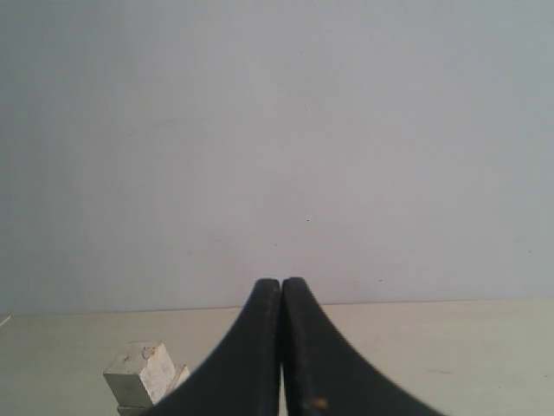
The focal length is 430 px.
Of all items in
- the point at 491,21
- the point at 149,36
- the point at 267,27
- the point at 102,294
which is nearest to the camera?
the point at 491,21

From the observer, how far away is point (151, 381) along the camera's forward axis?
0.371 metres

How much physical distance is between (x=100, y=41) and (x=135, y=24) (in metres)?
0.062

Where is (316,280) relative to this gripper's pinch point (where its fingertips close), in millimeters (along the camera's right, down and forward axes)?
(66, 115, 591)

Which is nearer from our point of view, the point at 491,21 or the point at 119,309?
the point at 491,21

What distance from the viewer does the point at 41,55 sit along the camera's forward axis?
637 millimetres

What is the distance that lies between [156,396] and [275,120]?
372mm

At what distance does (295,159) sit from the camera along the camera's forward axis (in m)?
0.620

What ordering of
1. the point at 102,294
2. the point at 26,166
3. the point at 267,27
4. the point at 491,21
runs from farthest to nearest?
the point at 102,294 → the point at 26,166 → the point at 267,27 → the point at 491,21

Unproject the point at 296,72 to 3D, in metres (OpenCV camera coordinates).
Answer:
(0.027, -0.156, 0.562)

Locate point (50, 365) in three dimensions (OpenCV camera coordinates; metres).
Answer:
(-0.398, 0.308, 0.763)

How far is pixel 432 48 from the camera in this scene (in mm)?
513

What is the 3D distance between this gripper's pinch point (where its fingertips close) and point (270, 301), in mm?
21

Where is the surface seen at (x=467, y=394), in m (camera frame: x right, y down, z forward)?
(0.227, 0.241, 0.511)

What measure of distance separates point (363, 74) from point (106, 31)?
0.358 meters

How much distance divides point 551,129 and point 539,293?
0.818 ft

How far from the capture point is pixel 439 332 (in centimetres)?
61.2

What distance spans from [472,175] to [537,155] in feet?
0.256

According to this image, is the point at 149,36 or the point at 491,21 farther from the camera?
the point at 149,36

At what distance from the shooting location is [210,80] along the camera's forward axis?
0.594m

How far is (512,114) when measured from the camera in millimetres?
526

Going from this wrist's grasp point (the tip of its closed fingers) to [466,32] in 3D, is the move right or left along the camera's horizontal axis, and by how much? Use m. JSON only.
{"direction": "right", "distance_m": 0.218}

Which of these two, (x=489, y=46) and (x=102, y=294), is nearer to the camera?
(x=489, y=46)

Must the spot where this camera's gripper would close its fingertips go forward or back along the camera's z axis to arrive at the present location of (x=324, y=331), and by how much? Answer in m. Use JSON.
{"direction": "back", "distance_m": 0.033}

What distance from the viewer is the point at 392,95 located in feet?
1.799

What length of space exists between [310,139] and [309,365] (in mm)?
536

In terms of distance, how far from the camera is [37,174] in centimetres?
74.5
